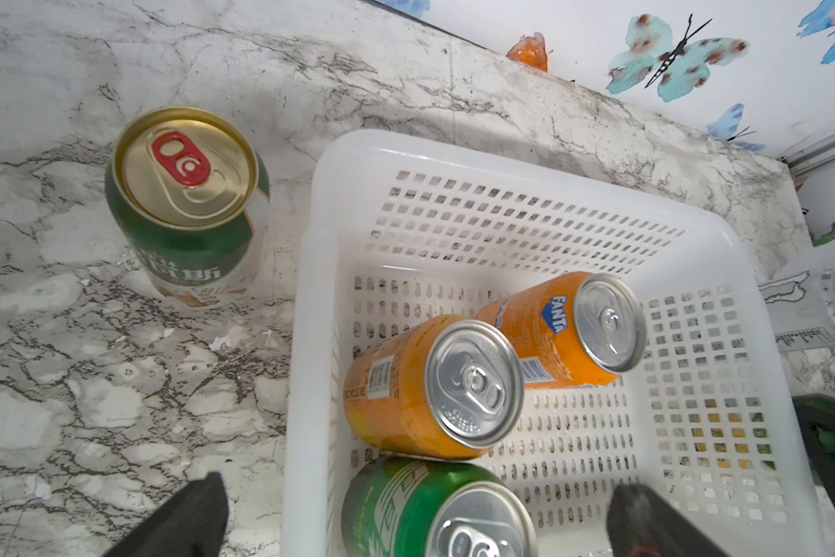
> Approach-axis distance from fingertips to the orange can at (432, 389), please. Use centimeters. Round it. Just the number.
8
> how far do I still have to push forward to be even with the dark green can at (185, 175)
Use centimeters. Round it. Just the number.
11
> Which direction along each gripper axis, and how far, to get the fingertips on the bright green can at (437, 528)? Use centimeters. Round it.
right: 1, down: 8, forward: 4
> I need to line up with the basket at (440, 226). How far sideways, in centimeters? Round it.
right: 2
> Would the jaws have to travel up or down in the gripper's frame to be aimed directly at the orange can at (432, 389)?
down
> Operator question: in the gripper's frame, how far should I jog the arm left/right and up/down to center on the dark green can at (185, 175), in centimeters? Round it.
left: 10, up: 4
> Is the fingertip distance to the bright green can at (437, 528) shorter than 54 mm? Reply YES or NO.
NO
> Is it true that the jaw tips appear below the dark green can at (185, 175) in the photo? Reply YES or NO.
YES
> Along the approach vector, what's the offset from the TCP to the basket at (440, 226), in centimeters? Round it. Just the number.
21
